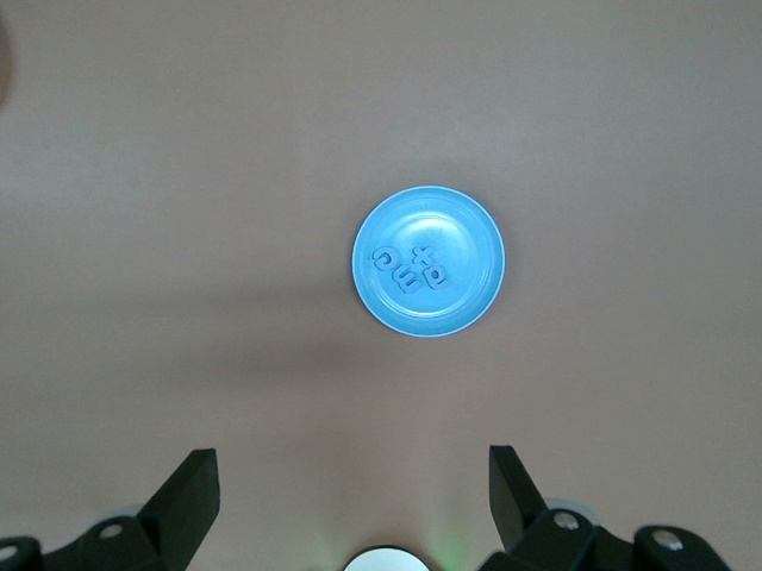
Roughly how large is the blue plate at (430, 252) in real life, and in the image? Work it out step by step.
Real size: about 19.7 cm
Opposite edges: (353, 261), (505, 261)
Size in pixels = 505 - 353 = 152 px
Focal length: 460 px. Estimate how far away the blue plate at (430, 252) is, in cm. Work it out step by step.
Distance from the camera = focal length * real size / size in pixels = 460 * 19.7 / 152 = 59.6 cm
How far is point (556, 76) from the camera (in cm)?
57.5
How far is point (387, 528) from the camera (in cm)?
68.9
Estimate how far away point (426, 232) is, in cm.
60.7
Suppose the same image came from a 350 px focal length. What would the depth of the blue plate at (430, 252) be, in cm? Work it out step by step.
Distance from the camera = focal length * real size / size in pixels = 350 * 19.7 / 152 = 45.4 cm
